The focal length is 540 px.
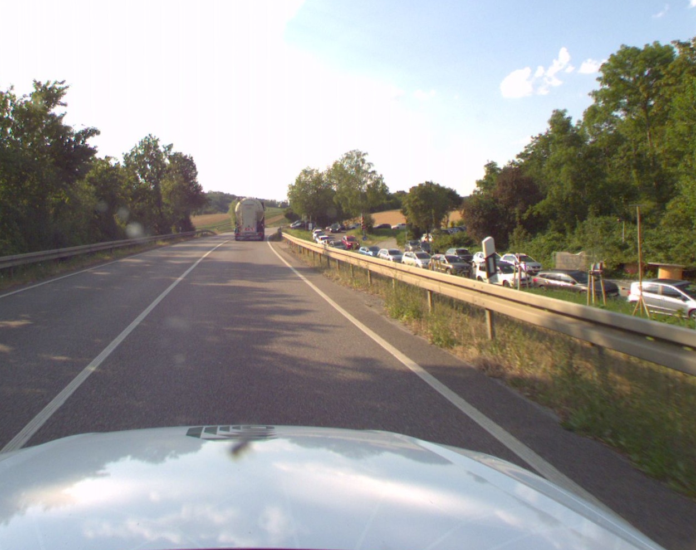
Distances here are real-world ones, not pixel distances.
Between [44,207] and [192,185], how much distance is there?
43.5m

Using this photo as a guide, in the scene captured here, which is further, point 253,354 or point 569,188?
point 569,188

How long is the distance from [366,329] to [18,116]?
2006cm

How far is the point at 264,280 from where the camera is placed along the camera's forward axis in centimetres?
1563

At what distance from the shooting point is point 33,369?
5.47 meters

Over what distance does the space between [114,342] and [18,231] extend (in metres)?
17.0

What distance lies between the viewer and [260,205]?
4610 centimetres

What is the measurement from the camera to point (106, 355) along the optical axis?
620 centimetres

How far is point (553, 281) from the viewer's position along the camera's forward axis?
3492 cm

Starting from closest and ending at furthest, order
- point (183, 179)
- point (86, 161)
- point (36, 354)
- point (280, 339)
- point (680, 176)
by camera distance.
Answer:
point (36, 354), point (280, 339), point (86, 161), point (680, 176), point (183, 179)

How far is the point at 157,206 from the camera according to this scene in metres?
55.8

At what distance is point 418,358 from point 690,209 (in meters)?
45.8

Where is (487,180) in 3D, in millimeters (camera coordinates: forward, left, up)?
(68562, -15457, 11170)

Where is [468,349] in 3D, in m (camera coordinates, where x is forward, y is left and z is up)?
(6.95, -1.30, -0.83)

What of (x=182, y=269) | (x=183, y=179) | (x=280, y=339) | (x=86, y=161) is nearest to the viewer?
(x=280, y=339)

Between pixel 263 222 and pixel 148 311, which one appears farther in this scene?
pixel 263 222

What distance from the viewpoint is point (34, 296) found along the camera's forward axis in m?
11.2

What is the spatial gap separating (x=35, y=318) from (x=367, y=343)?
5.72 meters

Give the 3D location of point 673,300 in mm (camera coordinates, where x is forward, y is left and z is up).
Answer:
(28420, -13871, -940)

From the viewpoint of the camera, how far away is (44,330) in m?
7.70

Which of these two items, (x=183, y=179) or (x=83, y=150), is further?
(x=183, y=179)

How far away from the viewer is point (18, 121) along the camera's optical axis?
19780 mm

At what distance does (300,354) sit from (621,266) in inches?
1662
